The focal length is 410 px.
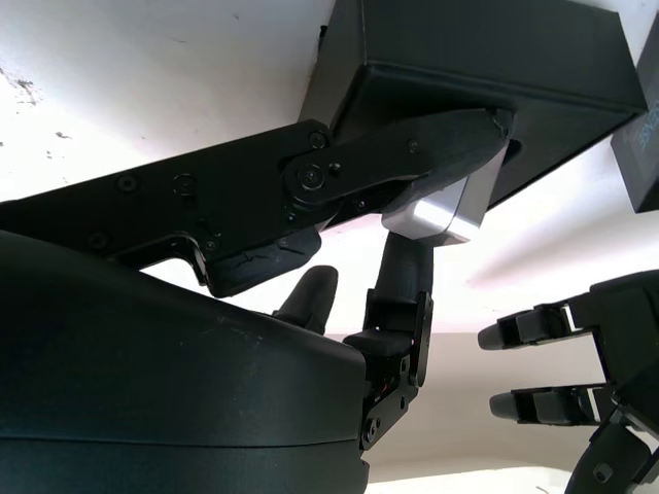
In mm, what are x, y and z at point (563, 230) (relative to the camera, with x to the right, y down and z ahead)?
(173, -14, 309)

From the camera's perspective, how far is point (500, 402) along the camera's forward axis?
0.965 ft

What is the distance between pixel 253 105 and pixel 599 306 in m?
0.216

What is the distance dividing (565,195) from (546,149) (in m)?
0.138

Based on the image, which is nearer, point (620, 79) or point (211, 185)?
point (211, 185)

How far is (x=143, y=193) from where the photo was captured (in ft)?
0.237

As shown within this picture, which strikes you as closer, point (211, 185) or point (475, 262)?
point (211, 185)

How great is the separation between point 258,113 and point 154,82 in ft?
0.136

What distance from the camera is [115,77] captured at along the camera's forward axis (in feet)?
0.495

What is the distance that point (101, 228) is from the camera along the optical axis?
6.9 cm

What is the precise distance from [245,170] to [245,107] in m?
0.102

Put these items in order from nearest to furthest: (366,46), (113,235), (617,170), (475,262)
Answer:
(113,235), (366,46), (617,170), (475,262)

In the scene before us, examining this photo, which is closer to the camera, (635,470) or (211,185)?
(211,185)

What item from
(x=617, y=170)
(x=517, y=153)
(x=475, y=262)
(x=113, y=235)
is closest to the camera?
(x=113, y=235)

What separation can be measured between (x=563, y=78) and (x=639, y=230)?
266mm

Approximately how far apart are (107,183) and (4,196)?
21.6cm

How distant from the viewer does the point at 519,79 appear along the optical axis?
11.0 cm

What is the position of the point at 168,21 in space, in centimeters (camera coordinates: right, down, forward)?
(-5.5, -7.3, 12.9)

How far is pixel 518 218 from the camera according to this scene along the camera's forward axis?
0.942 ft

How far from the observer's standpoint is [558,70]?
0.115m

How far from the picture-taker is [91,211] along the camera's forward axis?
0.226ft

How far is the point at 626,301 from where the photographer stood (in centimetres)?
21.5

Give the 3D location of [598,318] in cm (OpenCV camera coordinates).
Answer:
(14.9, 4.1, 23.0)
